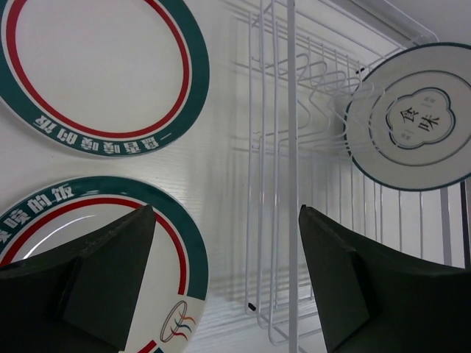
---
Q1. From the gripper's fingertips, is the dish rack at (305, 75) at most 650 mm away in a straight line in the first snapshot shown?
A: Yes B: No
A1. A

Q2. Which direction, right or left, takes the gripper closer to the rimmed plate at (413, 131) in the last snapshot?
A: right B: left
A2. A

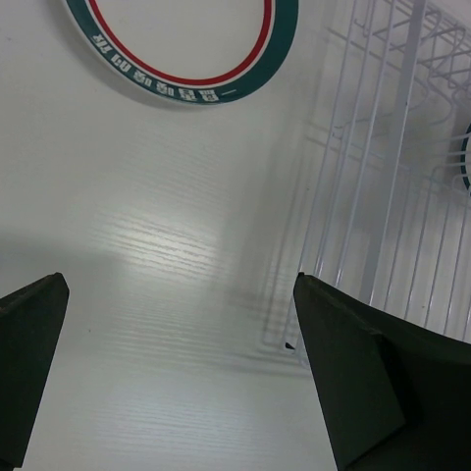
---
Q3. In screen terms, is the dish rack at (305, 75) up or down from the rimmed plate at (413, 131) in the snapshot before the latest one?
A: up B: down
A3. A

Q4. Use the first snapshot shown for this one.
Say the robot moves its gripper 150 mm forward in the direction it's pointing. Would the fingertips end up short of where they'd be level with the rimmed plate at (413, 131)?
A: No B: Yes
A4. B

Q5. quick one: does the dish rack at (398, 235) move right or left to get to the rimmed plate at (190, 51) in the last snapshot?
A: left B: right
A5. A

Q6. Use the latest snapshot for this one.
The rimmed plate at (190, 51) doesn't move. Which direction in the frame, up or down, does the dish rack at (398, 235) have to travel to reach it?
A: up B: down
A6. A

